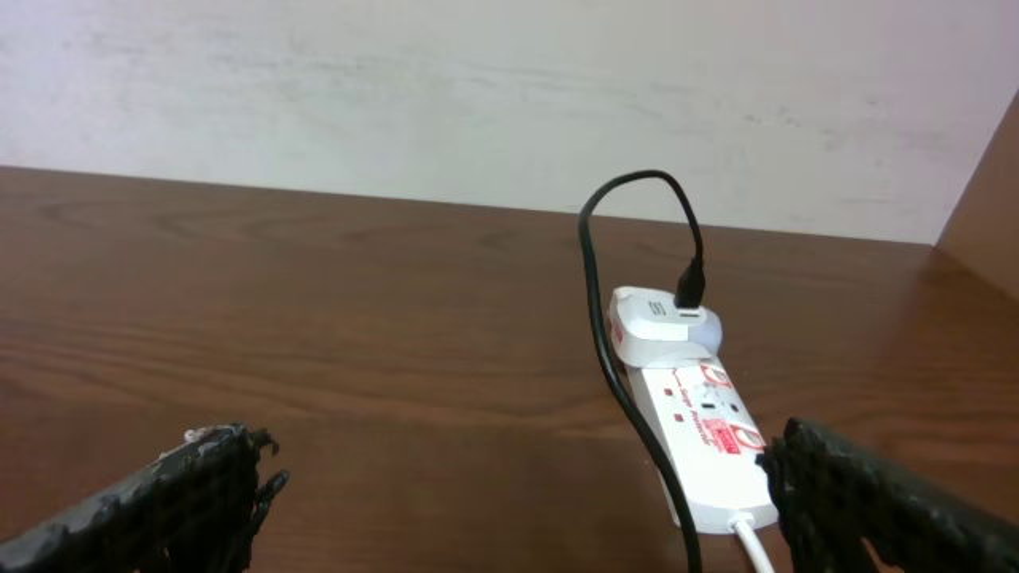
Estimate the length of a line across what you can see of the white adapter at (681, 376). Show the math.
Physical size ≈ 15.3 cm
Edges: (649, 290), (736, 521)
Size in the image = sqrt((736 - 649)^2 + (521 - 290)^2) = 247 px
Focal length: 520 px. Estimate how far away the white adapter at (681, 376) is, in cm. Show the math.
Distance = focal length * physical size / size in the image = 520 * 15.3 / 247 = 32.2 cm
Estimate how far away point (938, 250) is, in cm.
65.0
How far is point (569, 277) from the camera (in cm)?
48.8
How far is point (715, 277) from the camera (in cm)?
53.5
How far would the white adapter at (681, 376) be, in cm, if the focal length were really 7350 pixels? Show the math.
Distance = focal length * physical size / size in the image = 7350 * 15.3 / 247 = 455.3 cm
